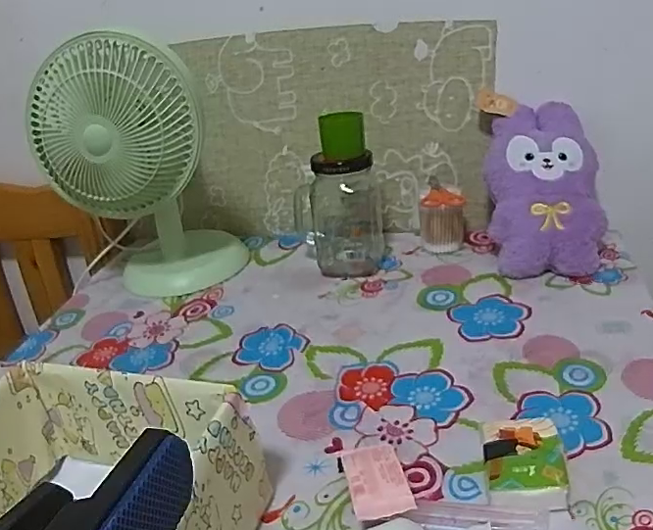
Is it the case that the spot at (104, 59) lies farther from the camera than the spot at (583, 64)? -> No.
Between the spot at (585, 436) and the spot at (104, 59), how far is it, in mm? Digits only. -> 568
Tell me the distance from the viewpoint to the spot at (577, 307). (in mm) Digits only. -> 578
What is the Euclidean distance between the spot at (383, 461) and the spot at (577, 307), in mm? Digits only. -> 293
What depth does the camera see the spot at (585, 436) at, in mm? Digits only. -> 409
From the camera, how far is the spot at (46, 476), in mm? Digits only. -> 421
What depth would a depth sensor at the camera report for the spot at (446, 462), in mm? Digits only. -> 411
